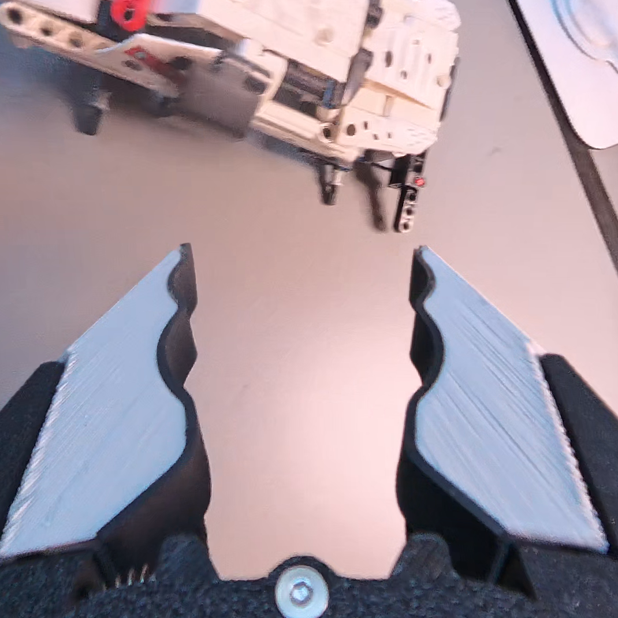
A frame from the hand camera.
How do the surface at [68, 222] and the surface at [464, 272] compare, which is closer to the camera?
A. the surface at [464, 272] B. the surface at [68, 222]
B. the surface at [68, 222]
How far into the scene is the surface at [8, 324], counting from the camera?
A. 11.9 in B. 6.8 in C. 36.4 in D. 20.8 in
B. 6.8 in
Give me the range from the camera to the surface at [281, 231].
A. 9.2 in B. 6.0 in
A. 9.2 in
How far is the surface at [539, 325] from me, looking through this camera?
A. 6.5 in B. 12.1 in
B. 12.1 in
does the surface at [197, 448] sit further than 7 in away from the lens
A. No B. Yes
A. No
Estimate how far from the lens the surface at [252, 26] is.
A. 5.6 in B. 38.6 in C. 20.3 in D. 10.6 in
A. 5.6 in
